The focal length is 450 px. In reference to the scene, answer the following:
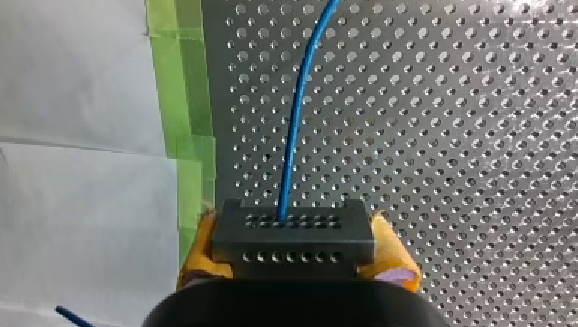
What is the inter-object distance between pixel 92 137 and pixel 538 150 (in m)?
0.44

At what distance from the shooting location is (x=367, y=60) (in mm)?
409

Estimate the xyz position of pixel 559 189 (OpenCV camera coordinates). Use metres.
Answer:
(0.262, 0.026, 0.442)

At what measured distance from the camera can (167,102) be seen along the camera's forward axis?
0.44m

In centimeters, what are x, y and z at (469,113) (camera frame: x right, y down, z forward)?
(16.6, -4.6, 42.0)

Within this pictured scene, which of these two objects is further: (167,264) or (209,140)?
(167,264)

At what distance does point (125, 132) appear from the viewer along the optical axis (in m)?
0.46

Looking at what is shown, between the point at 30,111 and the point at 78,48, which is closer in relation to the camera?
the point at 78,48

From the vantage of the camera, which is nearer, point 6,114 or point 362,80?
point 362,80

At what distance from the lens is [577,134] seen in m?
0.42

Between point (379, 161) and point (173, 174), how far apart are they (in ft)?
0.69

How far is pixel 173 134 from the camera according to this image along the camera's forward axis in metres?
0.45

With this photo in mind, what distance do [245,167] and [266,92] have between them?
0.08 meters

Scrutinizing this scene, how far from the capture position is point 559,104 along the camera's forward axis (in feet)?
1.35

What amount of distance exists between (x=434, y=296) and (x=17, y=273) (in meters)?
0.50

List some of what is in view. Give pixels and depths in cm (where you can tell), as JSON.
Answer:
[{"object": "grey connector", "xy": [293, 228]}, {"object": "table", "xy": [454, 128], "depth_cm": 42.7}, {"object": "blue cable", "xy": [299, 105]}]

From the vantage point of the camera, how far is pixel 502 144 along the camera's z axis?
42.9cm

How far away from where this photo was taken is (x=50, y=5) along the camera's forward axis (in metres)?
0.41
